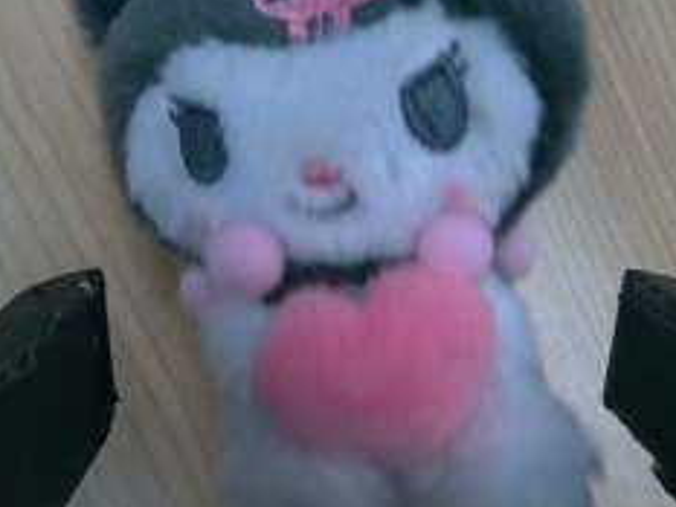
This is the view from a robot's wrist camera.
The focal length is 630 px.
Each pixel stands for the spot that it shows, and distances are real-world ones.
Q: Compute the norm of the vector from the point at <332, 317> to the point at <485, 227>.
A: 2.3 cm
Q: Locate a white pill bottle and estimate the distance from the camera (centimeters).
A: I don't see a white pill bottle.
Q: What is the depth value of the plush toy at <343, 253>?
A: 8.7 cm
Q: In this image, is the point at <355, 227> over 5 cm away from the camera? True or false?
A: true
